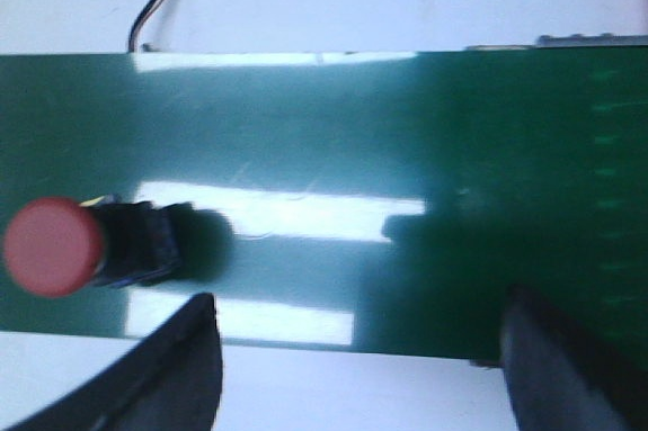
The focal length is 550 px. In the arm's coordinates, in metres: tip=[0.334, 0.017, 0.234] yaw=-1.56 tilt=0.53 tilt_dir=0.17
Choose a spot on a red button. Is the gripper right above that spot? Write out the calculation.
Red button: at (53, 238)
Going straight down, the gripper lands at: (400, 299)
Offset right in the picture ≈ -0.095 m
Offset up in the picture ≈ 0.025 m
Picture right, in the arm's axes = (cos(yaw), sin(yaw)) = (cos(-1.56), sin(-1.56)) = (0.011, -1.000)
Picture up, in the arm's axes = (-sin(yaw), cos(yaw)) = (1.000, 0.011)
Move = offset right · picture right + offset up · picture up = -0.095 · (0.011, -1.000) + 0.025 · (1.000, 0.011) = (0.024, 0.095) m
New position = tip + move = (0.334, 0.017) + (0.024, 0.095) = (0.358, 0.112) m
Length of the move = √(0.024² + 0.095²) = 0.098 m
Lined up (within 0.02 m)? 0.098 ≥ 0.02, so no
